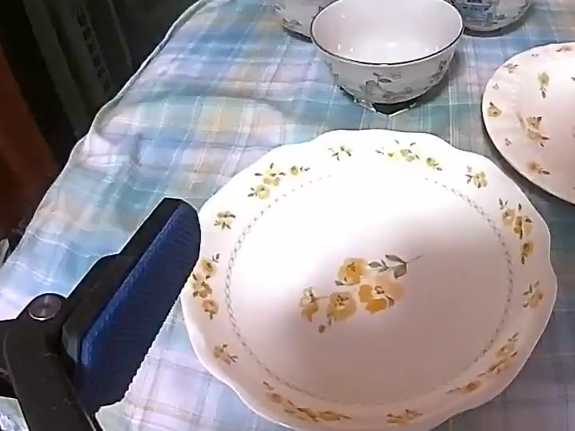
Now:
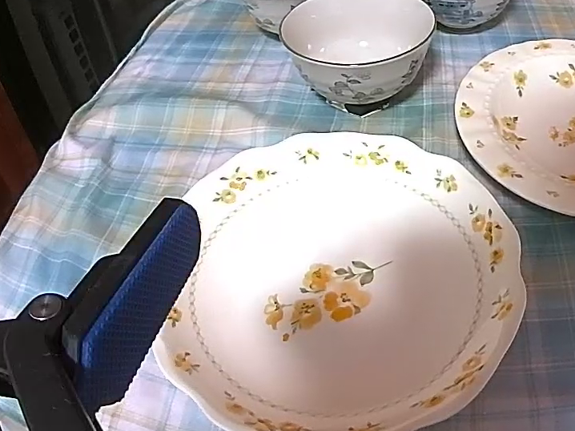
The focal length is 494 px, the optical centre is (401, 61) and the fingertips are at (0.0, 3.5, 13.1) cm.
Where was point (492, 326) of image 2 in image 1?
[524, 315]
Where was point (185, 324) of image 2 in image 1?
[222, 316]
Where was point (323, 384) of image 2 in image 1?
[359, 373]
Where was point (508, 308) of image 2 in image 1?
[539, 298]
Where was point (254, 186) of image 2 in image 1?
[287, 181]
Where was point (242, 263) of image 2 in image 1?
[277, 256]
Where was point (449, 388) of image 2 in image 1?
[484, 375]
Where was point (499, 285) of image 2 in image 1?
[529, 276]
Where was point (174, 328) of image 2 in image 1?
[211, 321]
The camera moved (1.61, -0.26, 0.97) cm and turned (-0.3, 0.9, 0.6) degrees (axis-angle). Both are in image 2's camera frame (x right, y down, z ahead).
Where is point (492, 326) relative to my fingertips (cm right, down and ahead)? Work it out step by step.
In image 1: (524, 315)
Lens distortion: too large to triangulate
Estimated depth ≈ 21.9 cm
Right of the camera ≈ 4.6 cm
Down from the camera ≈ 13.3 cm
Offset = (right, down, depth) − fingertips = (4.6, 13.3, 21.9) − (0.0, 3.5, 13.1) = (4.6, 9.8, 8.8) cm
Would closing now pinch that exact spot? no
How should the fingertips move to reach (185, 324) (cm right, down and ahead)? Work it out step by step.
In image 1: (222, 316)
Lens distortion: too large to triangulate
Estimated depth ≈ 22.2 cm
Right of the camera ≈ -11.7 cm
Down from the camera ≈ 14.3 cm
Offset = (right, down, depth) − fingertips = (-11.7, 14.3, 22.2) − (0.0, 3.5, 13.1) = (-11.7, 10.8, 9.1) cm
Would closing now pinch that exact spot? no
